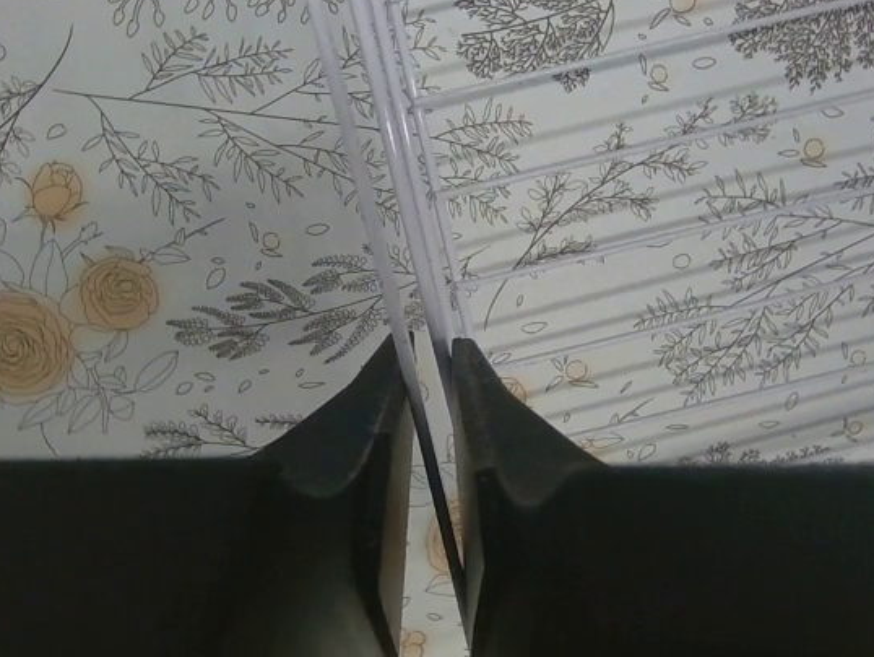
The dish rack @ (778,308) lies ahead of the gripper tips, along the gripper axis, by 61 mm.
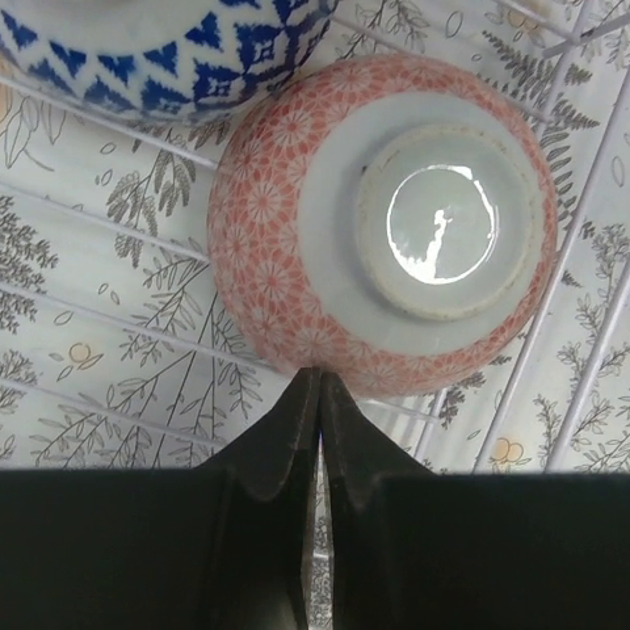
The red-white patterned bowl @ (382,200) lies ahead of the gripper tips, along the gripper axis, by 19 mm.
